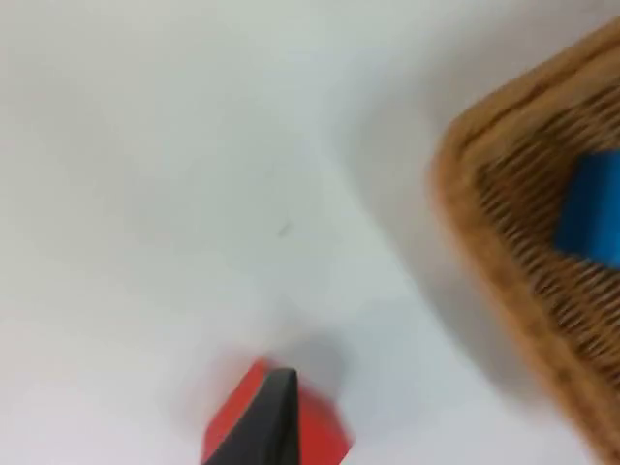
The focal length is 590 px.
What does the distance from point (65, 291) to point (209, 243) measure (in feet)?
0.234

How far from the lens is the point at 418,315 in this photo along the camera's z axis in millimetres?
303

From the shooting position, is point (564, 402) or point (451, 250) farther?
point (451, 250)

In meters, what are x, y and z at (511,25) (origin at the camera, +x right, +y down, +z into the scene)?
(0.097, -0.108, 0.296)

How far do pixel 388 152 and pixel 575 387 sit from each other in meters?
0.136

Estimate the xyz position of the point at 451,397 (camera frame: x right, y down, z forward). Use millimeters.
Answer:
(71, 80, 308)

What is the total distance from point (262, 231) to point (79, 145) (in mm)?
94

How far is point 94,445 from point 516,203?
236 mm

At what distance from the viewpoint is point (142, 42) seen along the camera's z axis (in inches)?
11.06

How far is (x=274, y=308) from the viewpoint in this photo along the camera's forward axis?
11.64 inches

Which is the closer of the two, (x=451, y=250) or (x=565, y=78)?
(x=565, y=78)

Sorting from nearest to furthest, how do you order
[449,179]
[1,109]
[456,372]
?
1. [449,179]
2. [1,109]
3. [456,372]

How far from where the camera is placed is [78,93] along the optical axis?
0.918 ft

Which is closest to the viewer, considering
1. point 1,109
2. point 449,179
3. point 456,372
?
point 449,179

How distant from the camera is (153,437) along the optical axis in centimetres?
29.4

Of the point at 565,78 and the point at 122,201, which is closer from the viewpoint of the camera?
the point at 565,78

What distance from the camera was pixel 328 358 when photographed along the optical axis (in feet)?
0.985

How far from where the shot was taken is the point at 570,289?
29.6 cm

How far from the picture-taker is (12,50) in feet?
0.905

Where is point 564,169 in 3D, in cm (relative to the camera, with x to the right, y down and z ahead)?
(12.1, -3.6, 28.9)

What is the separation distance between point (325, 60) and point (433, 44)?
0.177ft

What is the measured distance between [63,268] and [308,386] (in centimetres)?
13.2

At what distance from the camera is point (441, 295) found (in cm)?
30.4
